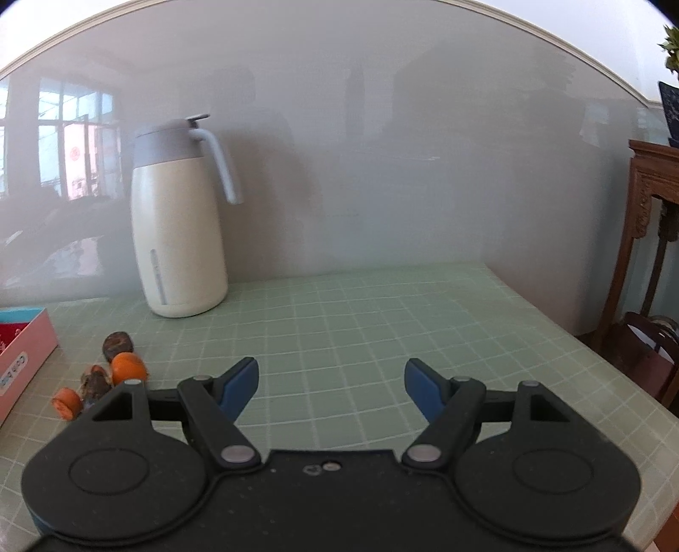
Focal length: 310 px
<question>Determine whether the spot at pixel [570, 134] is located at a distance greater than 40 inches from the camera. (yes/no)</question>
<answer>no</answer>
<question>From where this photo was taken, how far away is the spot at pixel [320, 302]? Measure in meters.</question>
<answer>Depth: 0.44 meters.</answer>
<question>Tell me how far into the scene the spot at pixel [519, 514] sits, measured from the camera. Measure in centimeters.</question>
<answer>Depth: 4 centimeters.</answer>
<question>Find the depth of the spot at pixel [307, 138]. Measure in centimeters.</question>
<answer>Looks like 46 centimeters.</answer>
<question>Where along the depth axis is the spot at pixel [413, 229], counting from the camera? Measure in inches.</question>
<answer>21 inches, roughly.</answer>
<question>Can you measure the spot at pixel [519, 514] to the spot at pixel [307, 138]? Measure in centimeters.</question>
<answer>Close to 51 centimeters.</answer>
